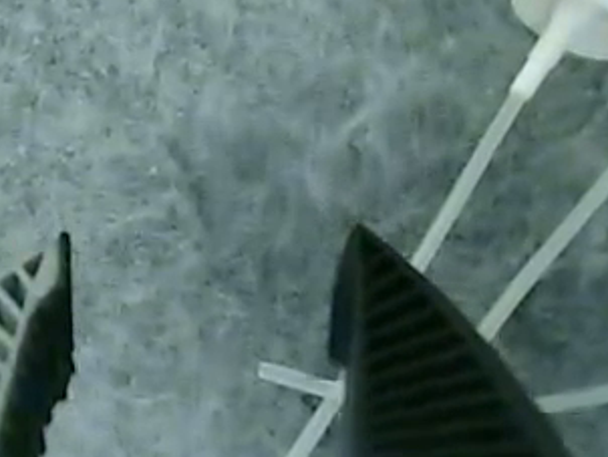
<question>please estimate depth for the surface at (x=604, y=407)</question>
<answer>0.18 meters.</answer>
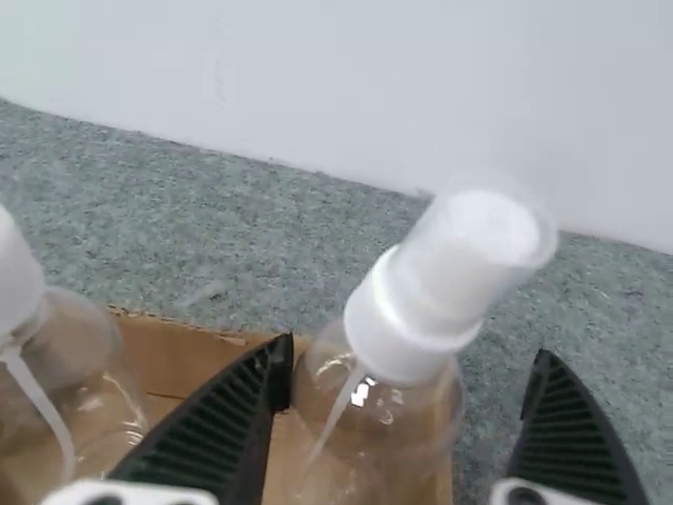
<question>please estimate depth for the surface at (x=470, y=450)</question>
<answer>0.19 meters.</answer>
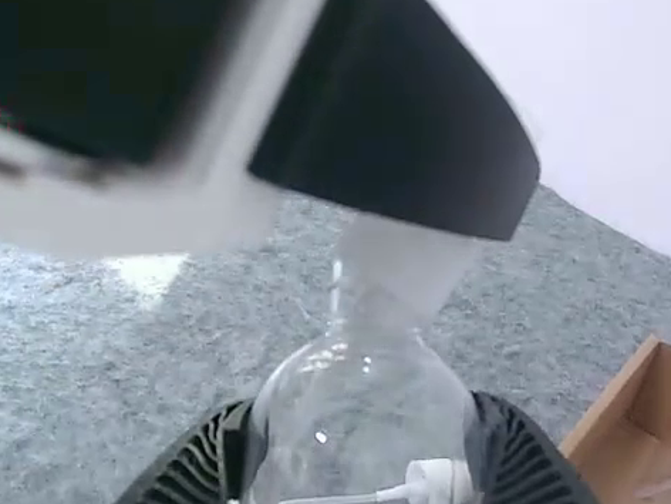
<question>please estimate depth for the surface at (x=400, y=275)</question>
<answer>0.09 meters.</answer>
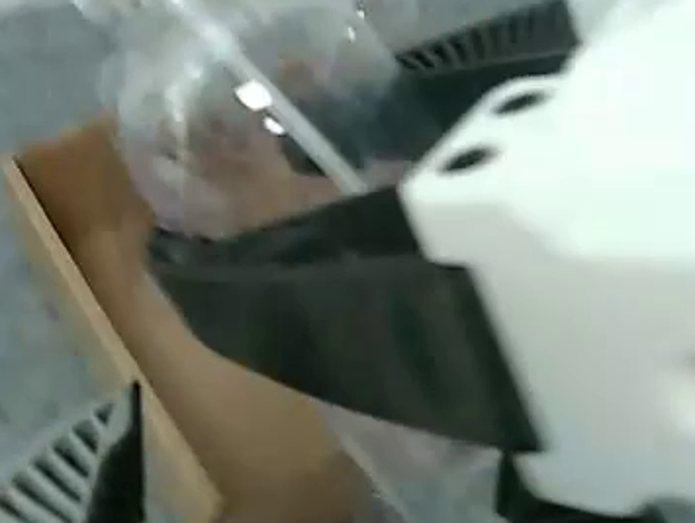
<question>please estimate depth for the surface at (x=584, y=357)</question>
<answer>0.08 meters.</answer>
